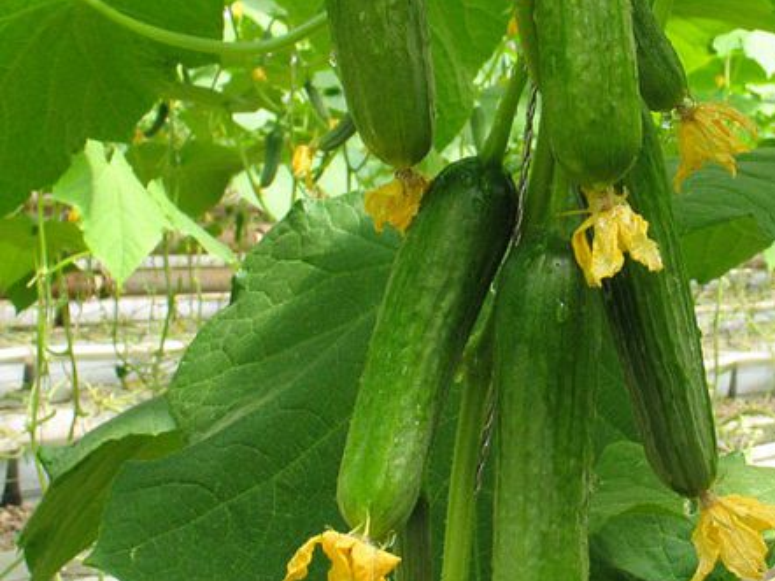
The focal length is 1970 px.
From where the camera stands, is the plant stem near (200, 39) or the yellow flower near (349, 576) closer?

the yellow flower

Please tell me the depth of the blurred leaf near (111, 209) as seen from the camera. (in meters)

roughly 1.336 m

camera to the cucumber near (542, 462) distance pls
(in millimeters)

roughly 654 mm

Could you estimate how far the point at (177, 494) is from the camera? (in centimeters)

roughly 79.6 cm

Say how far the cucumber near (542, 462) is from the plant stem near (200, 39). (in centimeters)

roughly 37.6 cm

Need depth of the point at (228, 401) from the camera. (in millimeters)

roughly 830 mm

